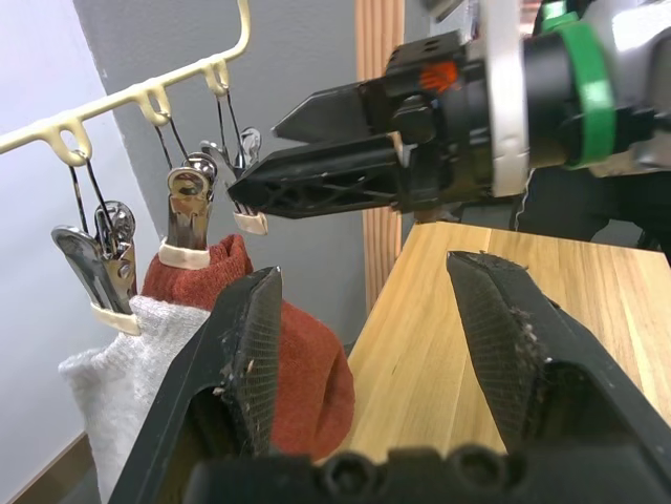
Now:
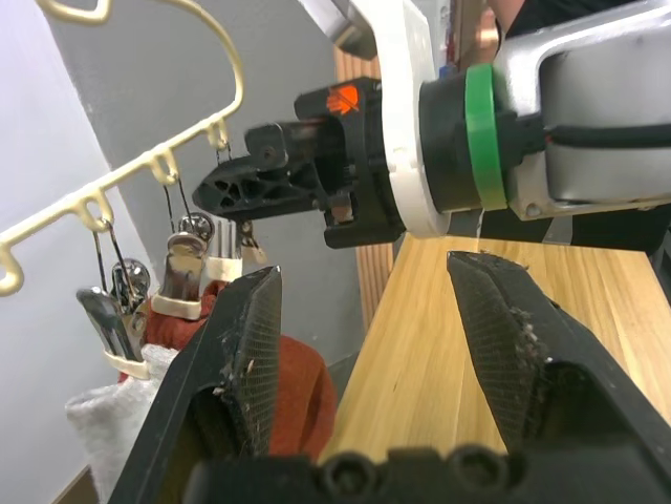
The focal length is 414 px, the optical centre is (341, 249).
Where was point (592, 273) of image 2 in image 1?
[607, 271]
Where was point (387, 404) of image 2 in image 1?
[384, 386]
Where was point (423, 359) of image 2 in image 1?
[424, 344]
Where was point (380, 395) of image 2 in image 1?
[377, 376]
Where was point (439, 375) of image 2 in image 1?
[440, 361]
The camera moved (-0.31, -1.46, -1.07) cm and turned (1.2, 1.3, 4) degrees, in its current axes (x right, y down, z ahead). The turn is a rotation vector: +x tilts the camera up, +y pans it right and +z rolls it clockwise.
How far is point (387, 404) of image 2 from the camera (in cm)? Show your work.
Same point in image 1: (384, 386)
Lens distortion: small
With the camera's turn undone = (384, 386) rotated by (-1.2, -1.3, -4) degrees = (385, 392)
Shift in y = 392 - 404 = -12 px
Pixels from centre = 392 - 249 = 143 px
Depth = (focal length × move down - pixels from centre × move ahead) / shift = (414 × (-1.46) - 143 × (-1.07)) / (-12) = (-604.44 - (-153.01)) / (-12) = -451.43 / (-12) = 37.6 cm
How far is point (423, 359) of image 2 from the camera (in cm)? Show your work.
Same point in image 1: (424, 344)
Lens distortion: small
With the camera's turn undone = (424, 344) rotated by (-1.2, -1.3, -4) degrees = (421, 347)
Shift in y = 347 - 359 = -12 px
Pixels from centre = 347 - 249 = 98 px
Depth = (focal length × move down - pixels from centre × move ahead) / shift = (414 × (-1.46) - 98 × (-1.07)) / (-12) = (-604.44 - (-104.86)) / (-12) = -499.58 / (-12) = 41.6 cm
